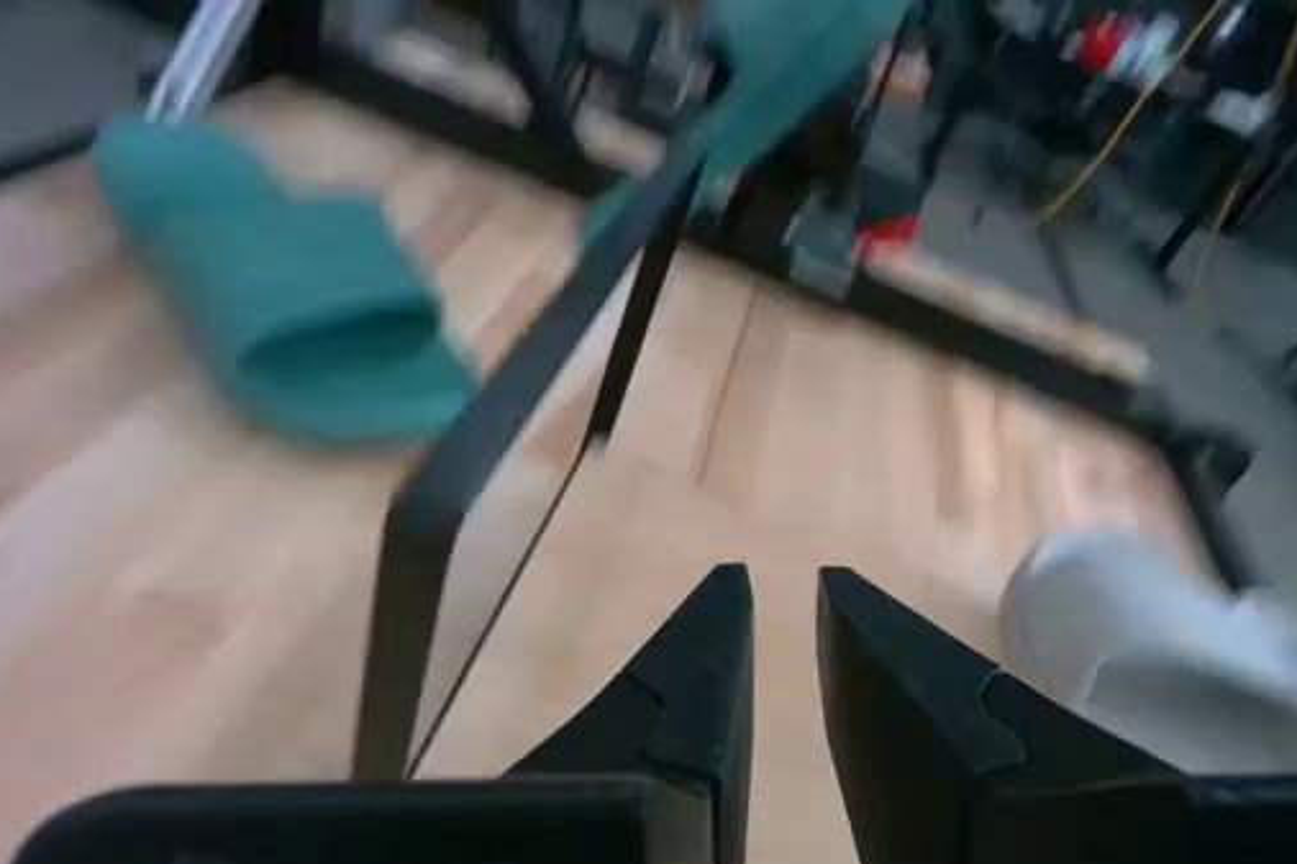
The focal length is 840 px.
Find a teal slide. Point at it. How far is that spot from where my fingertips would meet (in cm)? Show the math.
Where the fingertips would meet: pixel (803, 597), depth ≈ 10.9 cm
Teal slide: pixel (303, 298), depth ≈ 34.9 cm
Forward = object depth − fingertip depth = 34.9 − 10.9 = 24.0 cm
Right of the fingertips ≈ -18.6 cm
Down from the fingertips ≈ -8.4 cm
Distance = √(forward² + right² + down²) = √(24.0² + (-18.6)² + (-8.4)²) = 31.5 cm
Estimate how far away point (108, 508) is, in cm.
30.1
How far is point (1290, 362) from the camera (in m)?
3.848
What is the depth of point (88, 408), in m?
0.330
